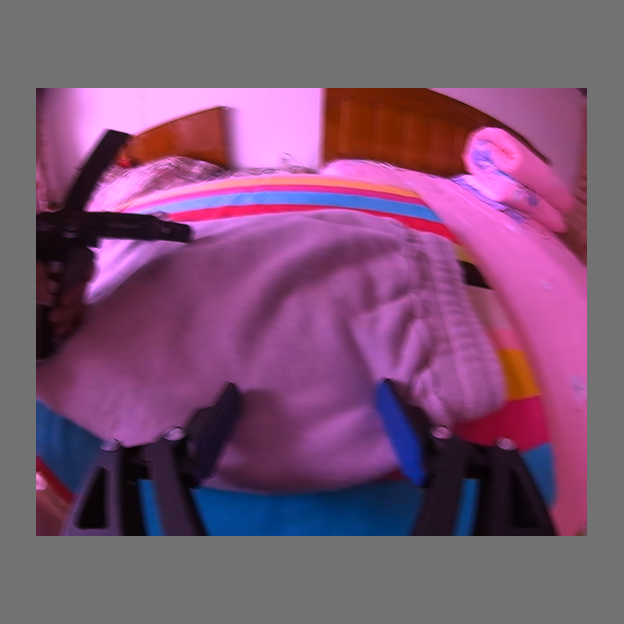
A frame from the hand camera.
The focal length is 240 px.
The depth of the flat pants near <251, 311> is 143 mm.
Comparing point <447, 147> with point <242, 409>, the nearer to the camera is point <242, 409>.
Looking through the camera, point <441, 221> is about 327 mm away.
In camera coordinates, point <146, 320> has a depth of 142 mm.
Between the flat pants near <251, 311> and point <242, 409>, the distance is 59 mm.
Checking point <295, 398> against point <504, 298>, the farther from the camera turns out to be point <504, 298>.
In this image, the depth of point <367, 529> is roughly 79 mm.
